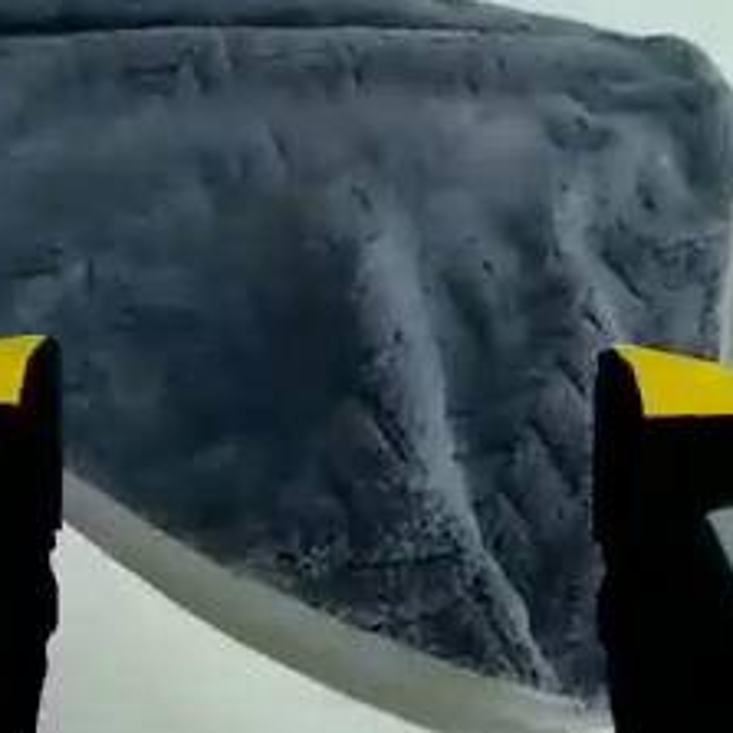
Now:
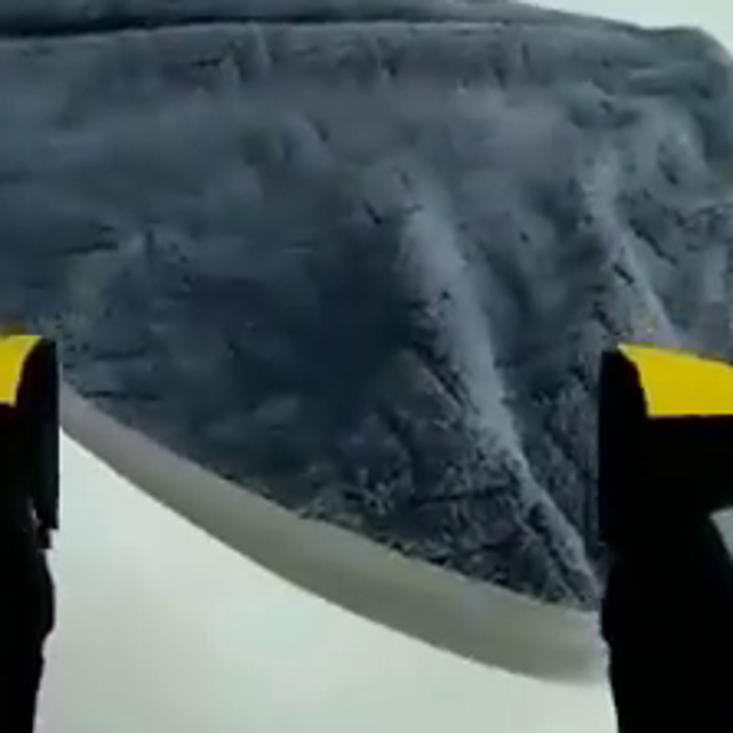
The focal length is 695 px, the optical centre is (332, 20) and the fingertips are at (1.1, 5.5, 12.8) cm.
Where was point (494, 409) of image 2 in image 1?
[443, 466]
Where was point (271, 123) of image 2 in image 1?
[229, 136]
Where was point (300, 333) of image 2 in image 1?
[245, 369]
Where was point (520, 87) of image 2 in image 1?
[495, 98]
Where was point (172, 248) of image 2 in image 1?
[114, 277]
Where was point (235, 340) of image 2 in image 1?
[177, 373]
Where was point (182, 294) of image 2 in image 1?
[123, 325]
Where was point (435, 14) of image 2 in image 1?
[410, 19]
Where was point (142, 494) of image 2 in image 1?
[80, 537]
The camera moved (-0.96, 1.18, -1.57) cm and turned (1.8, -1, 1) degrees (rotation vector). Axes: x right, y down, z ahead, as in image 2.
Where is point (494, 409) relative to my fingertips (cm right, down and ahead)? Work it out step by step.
In image 1: (443, 466)
Lens distortion: too large to triangulate
Depth ≈ 14.9 cm
Right of the camera ≈ 4.0 cm
Down from the camera ≈ 9.6 cm
Offset = (right, down, depth) - fingertips = (4.0, 9.6, 14.9) - (1.1, 5.5, 12.8) = (2.9, 4.1, 2.1) cm
Would the fingertips close on that exact spot? no
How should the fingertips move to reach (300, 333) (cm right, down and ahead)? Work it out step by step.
In image 1: (245, 369)
Lens distortion: too large to triangulate
Depth ≈ 17.5 cm
Right of the camera ≈ -0.9 cm
Down from the camera ≈ 8.5 cm
Offset = (right, down, depth) - fingertips = (-0.9, 8.5, 17.5) - (1.1, 5.5, 12.8) = (-2.0, 3.0, 4.7) cm
Would the fingertips close on that exact spot? no
